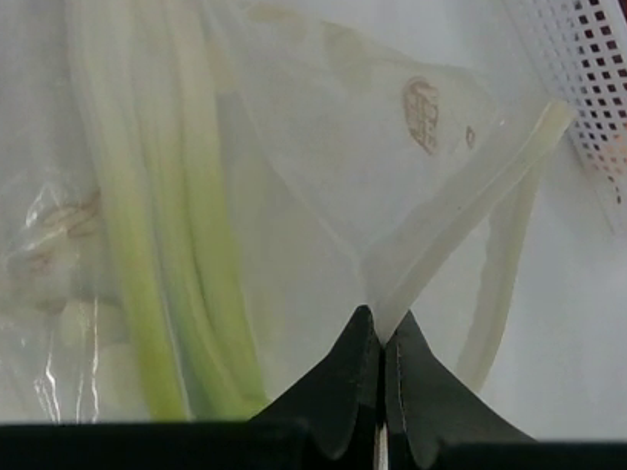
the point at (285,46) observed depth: 0.35 metres
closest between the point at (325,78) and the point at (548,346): the point at (325,78)
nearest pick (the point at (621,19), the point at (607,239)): the point at (621,19)
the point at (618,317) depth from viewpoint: 0.52 metres
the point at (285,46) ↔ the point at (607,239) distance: 0.34 metres
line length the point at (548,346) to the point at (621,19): 0.26 metres
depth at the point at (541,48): 0.43 metres
